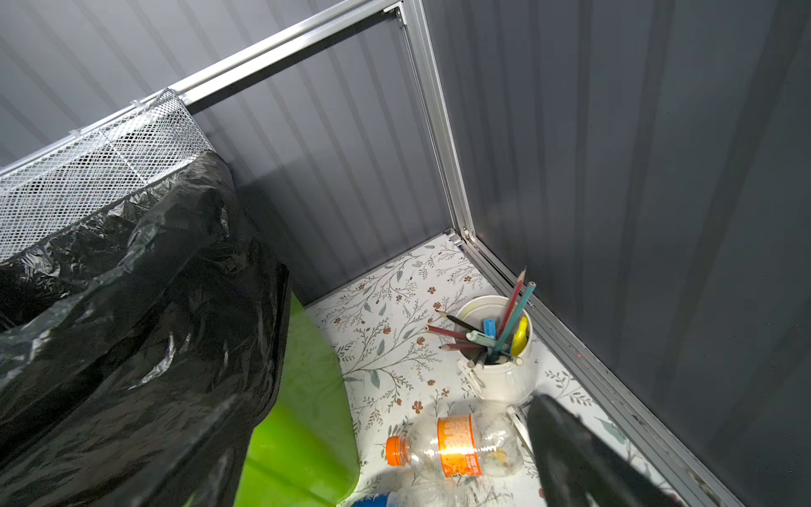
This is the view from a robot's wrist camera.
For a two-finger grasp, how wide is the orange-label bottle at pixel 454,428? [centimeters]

~4.0 cm

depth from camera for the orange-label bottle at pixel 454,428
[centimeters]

~33.4 cm

